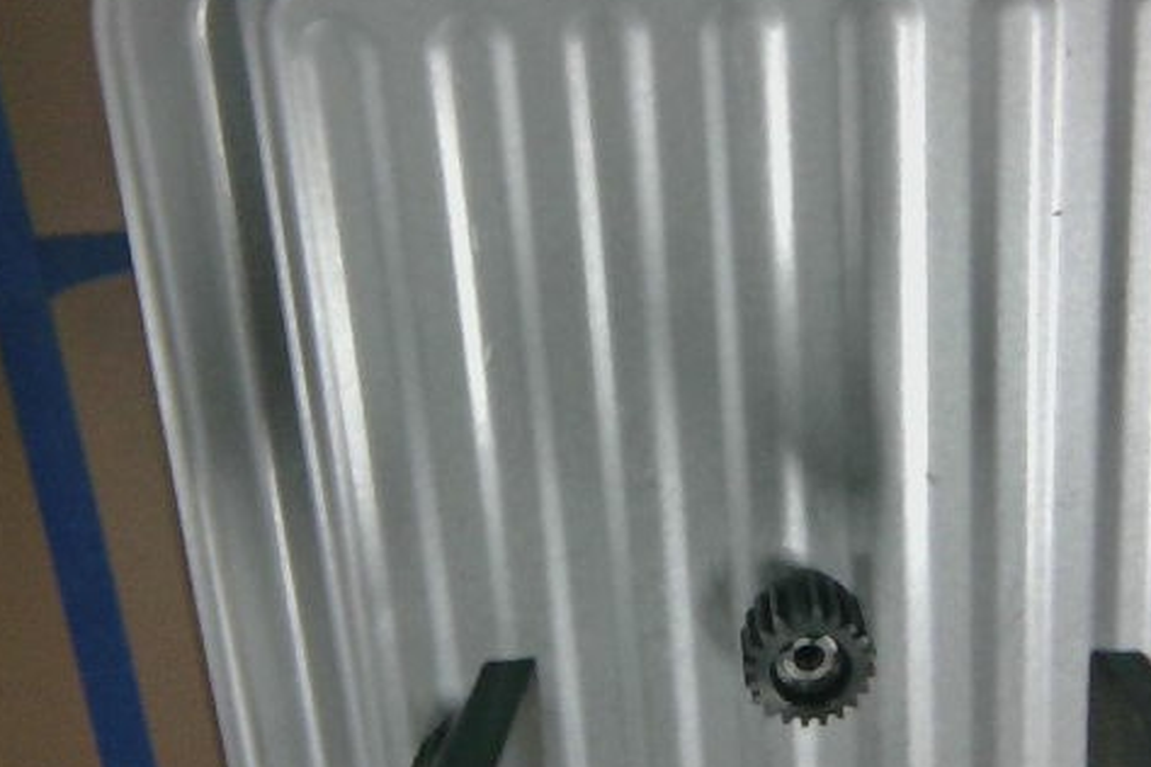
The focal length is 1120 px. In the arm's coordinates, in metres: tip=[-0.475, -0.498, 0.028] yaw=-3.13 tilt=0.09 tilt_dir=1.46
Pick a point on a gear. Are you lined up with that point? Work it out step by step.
Gear: at (809, 651)
Where the gripper would land: (804, 644)
Gap right in the image ~ 0.002 m
Gap up in the image ~ -0.004 m
Image right, in the arm's axes = (cos(yaw), sin(yaw)) = (cos(-3.13), sin(-3.13)) = (-1.000, -0.012)
Image up, in the arm's axes = (-sin(yaw), cos(yaw)) = (0.012, -1.000)
Move = gap right * image right + gap up * image up = 0.002 * (-1.000, -0.012) + (-0.004) * (0.012, -1.000) = (-0.002, 0.004) m
New position = tip + move = (-0.475, -0.498) + (-0.002, 0.004) = (-0.477, -0.494) m
Length of the move = sqrt((-0.002)**2 + 0.004**2) = 0.004 m
Lined up (within 0.02 m)? 0.004 < 0.02, so yes
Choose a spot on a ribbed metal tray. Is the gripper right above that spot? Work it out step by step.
Ribbed metal tray: at (933, 185)
Where the gripper would land: (804, 644)
Gap right in the image ~ 0.021 m
Gap up in the image ~ 0.072 m
Image right, in the arm's axes = (cos(yaw), sin(yaw)) = (cos(-3.13), sin(-3.13)) = (-1.000, -0.012)
Image up, in the arm's axes = (-sin(yaw), cos(yaw)) = (0.012, -1.000)
Move = gap right * image right + gap up * image up = 0.021 * (-1.000, -0.012) + 0.072 * (0.012, -1.000) = (-0.020, -0.072) m
New position = tip + move = (-0.475, -0.498) + (-0.020, -0.072) = (-0.495, -0.570) m
Length of the move = sqrt((-0.020)**2 + (-0.072)**2) = 0.075 m
Lined up (within 0.02 m)? 0.075 >= 0.02, so no
